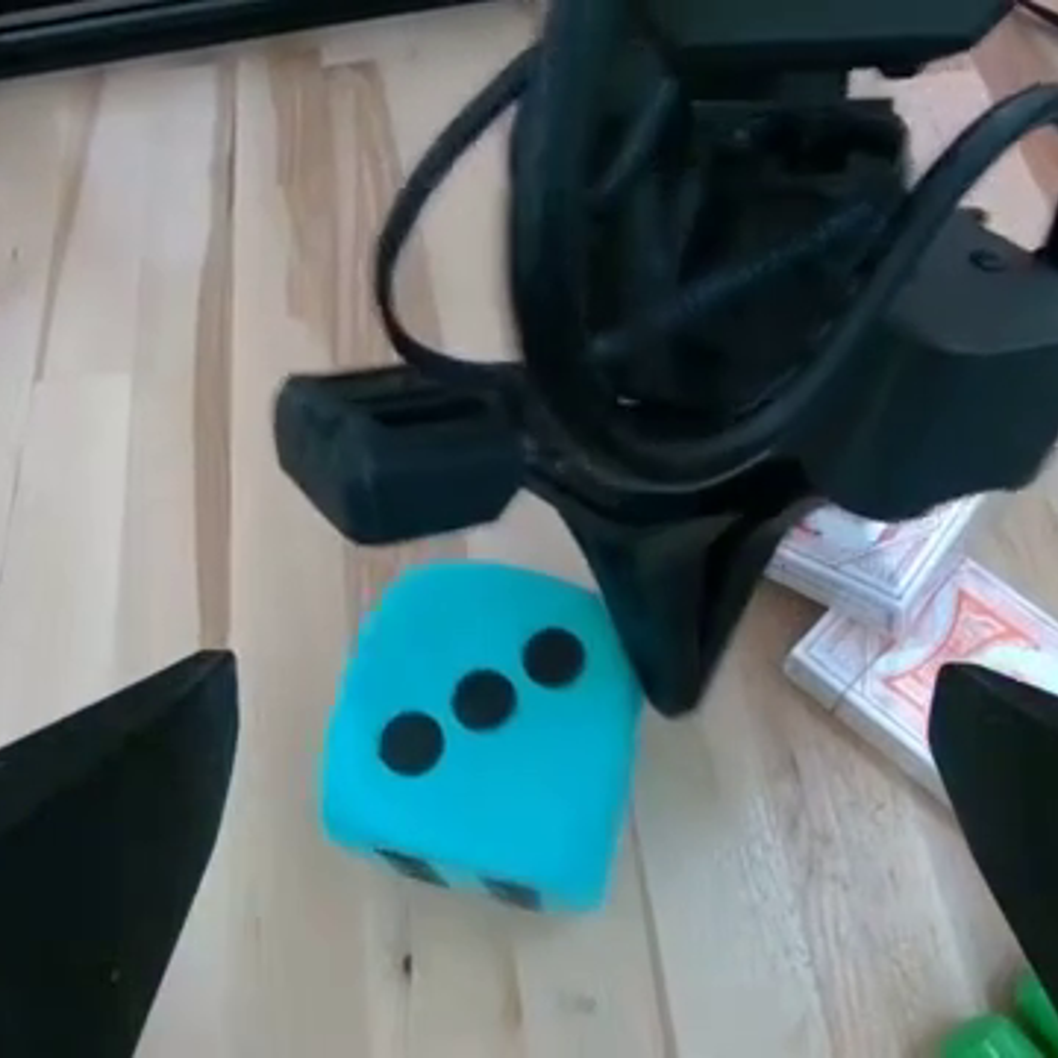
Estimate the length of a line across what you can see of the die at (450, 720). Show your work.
Real size ≈ 7.7 cm
Edges: (339, 693), (631, 764)
Size in pixels = √((631 - 339)² + (764 - 693)²) = 301 px
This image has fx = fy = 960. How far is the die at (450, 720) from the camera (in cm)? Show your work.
Distance from the camera = focal length · real size / size in pixels = 960 · 7.7 / 301 = 24.6 cm
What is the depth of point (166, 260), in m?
0.432
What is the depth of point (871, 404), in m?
0.153
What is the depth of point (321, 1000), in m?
0.291
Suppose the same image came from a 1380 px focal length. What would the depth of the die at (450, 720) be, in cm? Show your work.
Distance from the camera = focal length · real size / size in pixels = 1380 · 7.7 / 301 = 35.3 cm
